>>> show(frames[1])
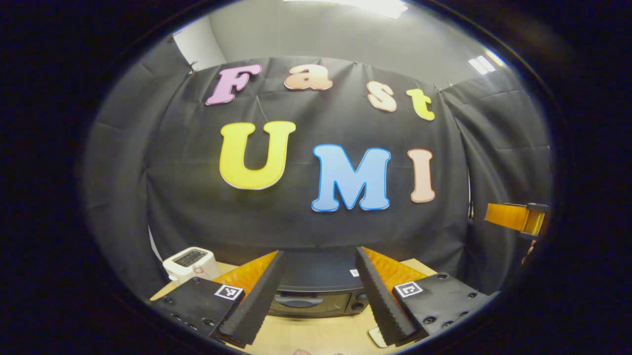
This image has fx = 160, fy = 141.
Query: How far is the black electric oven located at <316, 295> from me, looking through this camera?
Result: 293 mm
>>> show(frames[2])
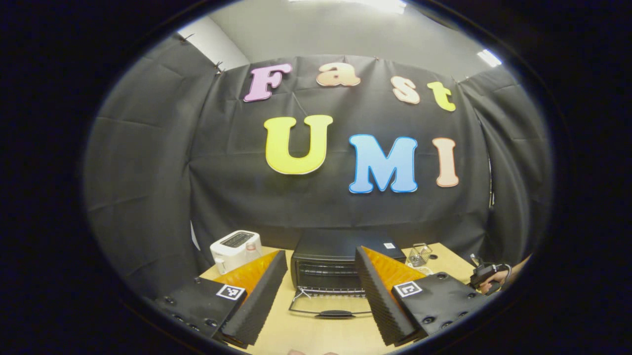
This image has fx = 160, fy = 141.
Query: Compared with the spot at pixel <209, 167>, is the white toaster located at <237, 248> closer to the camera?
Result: yes
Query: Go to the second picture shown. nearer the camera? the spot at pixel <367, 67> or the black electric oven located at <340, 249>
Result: the black electric oven located at <340, 249>
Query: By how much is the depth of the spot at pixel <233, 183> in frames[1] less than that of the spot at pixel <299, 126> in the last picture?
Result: 152 mm
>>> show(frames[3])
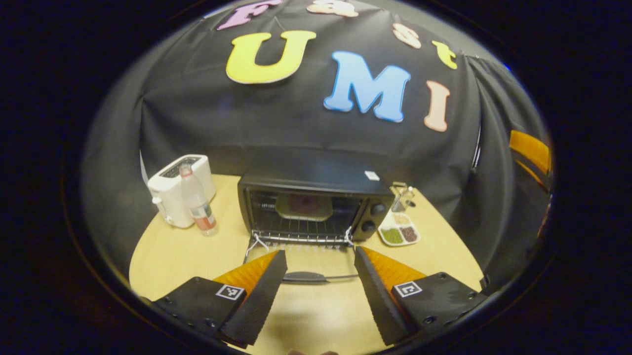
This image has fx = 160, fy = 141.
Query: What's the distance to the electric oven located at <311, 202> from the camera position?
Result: 444 mm
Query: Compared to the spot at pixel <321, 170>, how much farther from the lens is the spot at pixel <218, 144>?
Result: 172 mm
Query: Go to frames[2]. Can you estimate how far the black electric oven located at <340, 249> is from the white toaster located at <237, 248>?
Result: 360 mm
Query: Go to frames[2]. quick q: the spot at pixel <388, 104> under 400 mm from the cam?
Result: no
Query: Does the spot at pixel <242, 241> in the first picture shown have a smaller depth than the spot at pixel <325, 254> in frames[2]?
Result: no
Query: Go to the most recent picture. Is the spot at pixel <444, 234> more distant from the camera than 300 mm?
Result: yes
